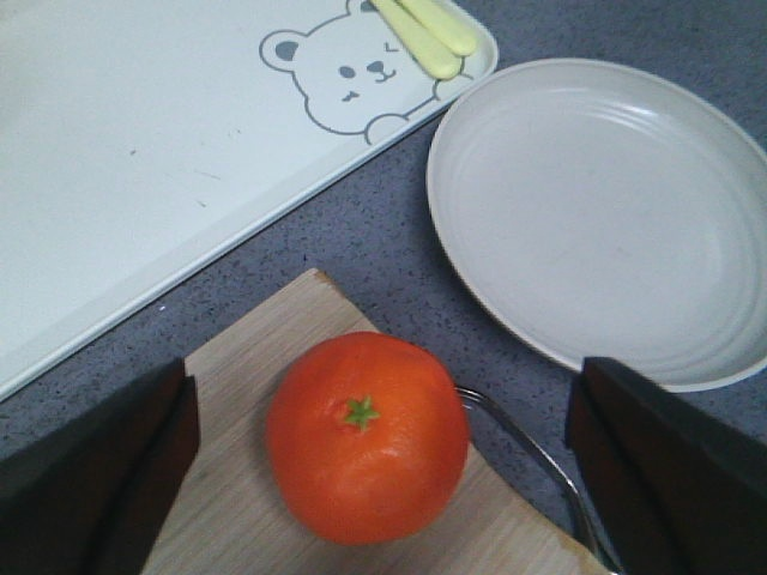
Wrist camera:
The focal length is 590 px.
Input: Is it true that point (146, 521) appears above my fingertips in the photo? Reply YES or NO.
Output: NO.
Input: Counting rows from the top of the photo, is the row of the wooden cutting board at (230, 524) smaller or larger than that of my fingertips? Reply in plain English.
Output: The row number is larger for the wooden cutting board at (230, 524).
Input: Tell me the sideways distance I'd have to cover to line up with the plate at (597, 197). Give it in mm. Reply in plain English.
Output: The lateral shift required before the jaws line up with the plate at (597, 197) is 120 millimetres to the right.
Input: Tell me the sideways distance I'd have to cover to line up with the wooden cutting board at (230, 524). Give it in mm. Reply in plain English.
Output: The lateral shift required before the jaws line up with the wooden cutting board at (230, 524) is 54 millimetres to the left.
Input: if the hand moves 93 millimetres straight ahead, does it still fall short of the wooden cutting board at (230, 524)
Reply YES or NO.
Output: NO.
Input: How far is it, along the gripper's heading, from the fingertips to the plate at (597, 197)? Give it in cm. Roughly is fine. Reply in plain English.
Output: The gripper's remaining advance to be level with the plate at (597, 197) is 22 centimetres.
